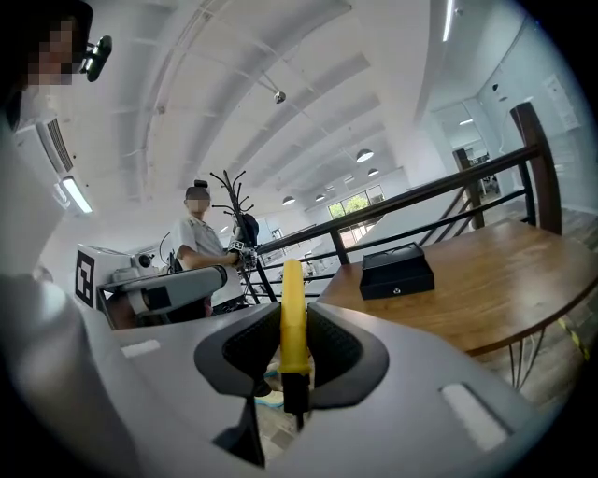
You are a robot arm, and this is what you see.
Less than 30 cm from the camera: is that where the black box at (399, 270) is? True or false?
false
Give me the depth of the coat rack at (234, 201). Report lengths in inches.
41.2 in, roughly.
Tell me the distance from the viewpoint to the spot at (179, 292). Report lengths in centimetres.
Approximately 9.7 cm.
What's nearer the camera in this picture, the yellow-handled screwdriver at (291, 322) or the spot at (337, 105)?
Pretty sure it's the yellow-handled screwdriver at (291, 322).
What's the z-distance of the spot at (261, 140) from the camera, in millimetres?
The camera is 3289 mm from the spot at (261, 140).
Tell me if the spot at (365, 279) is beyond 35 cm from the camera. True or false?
true
